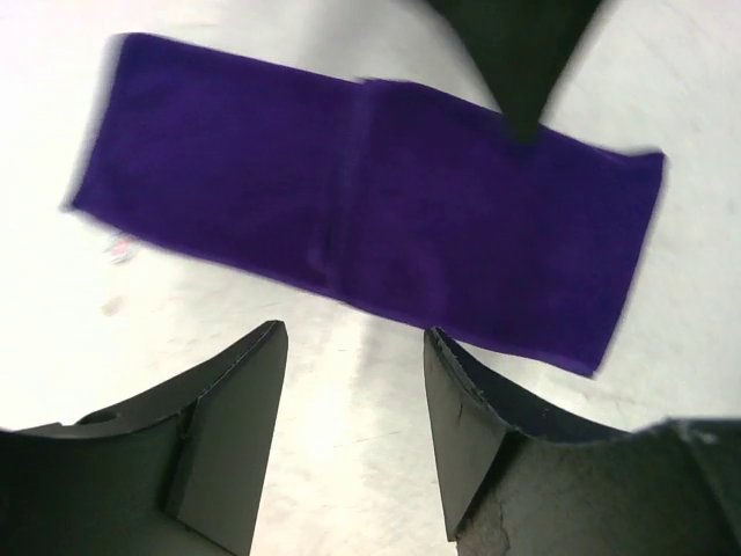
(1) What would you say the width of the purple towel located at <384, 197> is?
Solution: Around 152 mm across.
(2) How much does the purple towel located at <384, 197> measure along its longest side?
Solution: 381 mm.
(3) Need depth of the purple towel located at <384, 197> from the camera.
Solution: I'd say 306 mm.
